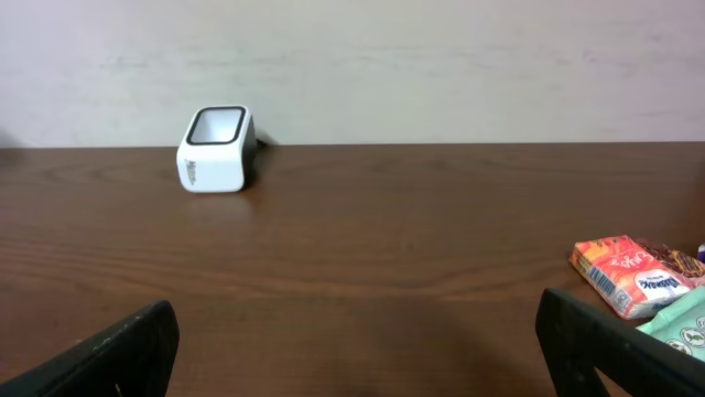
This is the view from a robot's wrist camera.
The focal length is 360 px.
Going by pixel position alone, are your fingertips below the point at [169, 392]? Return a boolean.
False
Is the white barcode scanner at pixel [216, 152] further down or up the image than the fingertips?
Up
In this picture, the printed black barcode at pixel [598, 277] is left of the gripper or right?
Right
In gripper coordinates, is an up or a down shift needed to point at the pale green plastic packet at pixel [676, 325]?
Down
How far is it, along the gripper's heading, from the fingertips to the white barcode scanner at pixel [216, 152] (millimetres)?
374 millimetres
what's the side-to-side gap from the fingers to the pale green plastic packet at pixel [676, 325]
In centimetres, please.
23.6 centimetres right
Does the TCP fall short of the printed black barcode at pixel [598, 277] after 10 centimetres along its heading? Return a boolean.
True
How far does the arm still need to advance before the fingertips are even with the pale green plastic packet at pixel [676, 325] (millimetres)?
125 millimetres
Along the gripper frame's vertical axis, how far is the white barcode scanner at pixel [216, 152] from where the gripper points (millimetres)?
69 millimetres down
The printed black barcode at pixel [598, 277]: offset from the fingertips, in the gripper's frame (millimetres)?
217 millimetres right, 121 millimetres down, 182 millimetres forward
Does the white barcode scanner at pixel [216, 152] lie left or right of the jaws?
Left
